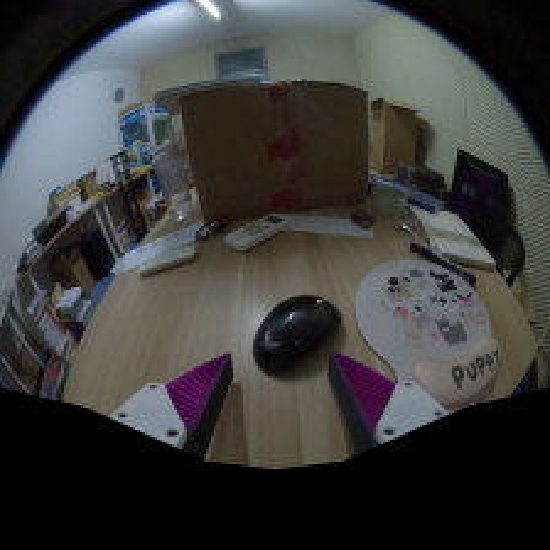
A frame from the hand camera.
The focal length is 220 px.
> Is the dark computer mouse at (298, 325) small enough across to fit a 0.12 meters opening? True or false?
True
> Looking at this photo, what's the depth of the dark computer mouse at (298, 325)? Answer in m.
0.205
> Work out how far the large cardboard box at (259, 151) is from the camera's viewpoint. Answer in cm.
39.1
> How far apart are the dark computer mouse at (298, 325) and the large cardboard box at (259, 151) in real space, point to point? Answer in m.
0.361
